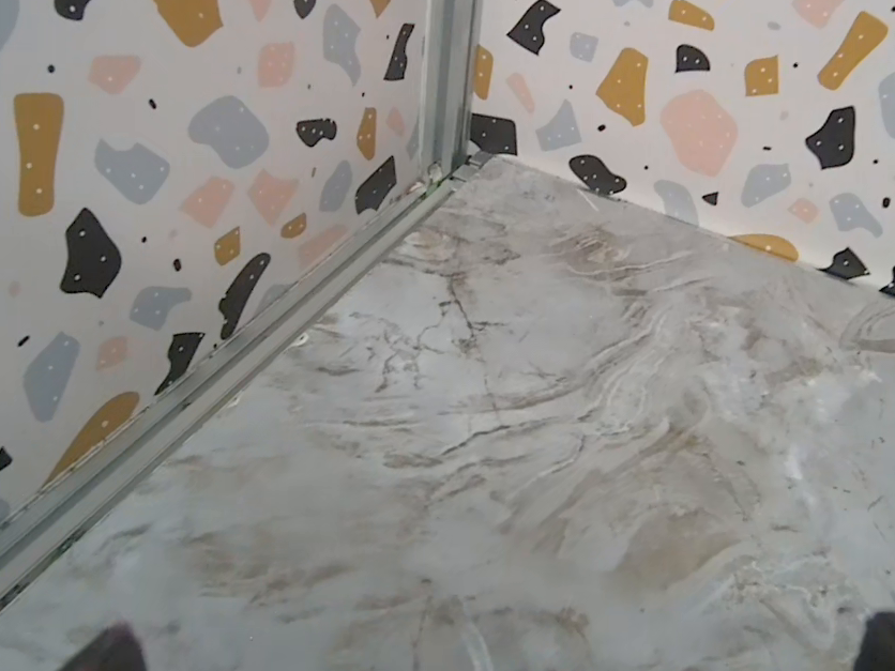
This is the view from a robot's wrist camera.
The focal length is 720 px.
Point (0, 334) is 4.2 centimetres above the tabletop.
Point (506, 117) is 1.8 centimetres above the tabletop.
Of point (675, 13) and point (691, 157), point (691, 157) is lower.
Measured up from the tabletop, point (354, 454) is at 0.0 centimetres.
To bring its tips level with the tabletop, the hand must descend 17.5 centimetres.
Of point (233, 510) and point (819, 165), point (819, 165) is higher.
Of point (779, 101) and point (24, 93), point (779, 101) is lower.
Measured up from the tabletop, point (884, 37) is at 14.7 centimetres.
